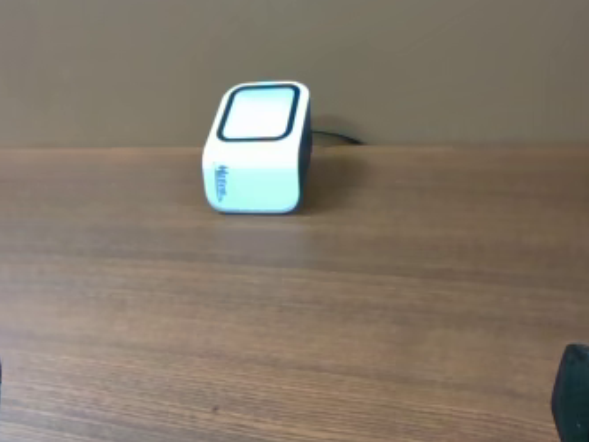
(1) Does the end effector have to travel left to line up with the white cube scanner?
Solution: Yep.
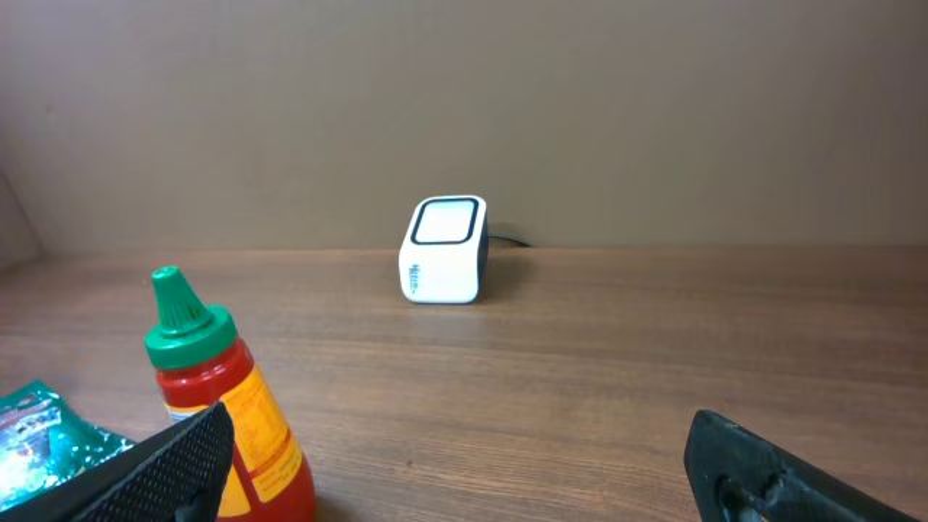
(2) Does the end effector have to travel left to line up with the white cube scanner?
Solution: Yep.
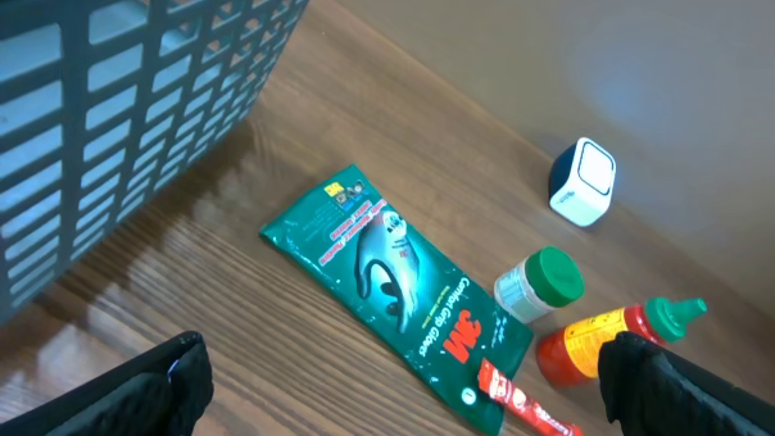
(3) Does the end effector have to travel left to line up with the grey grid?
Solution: Yep.
